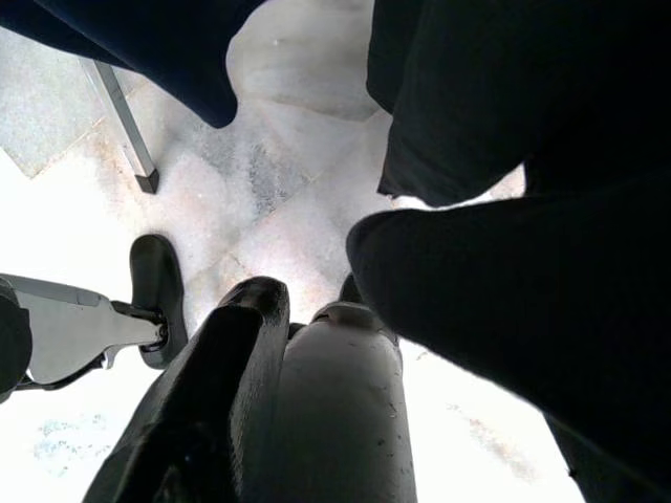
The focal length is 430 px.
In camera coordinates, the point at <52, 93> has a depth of 23 in.
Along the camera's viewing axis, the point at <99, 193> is 24 in out.
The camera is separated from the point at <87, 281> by 24 in.
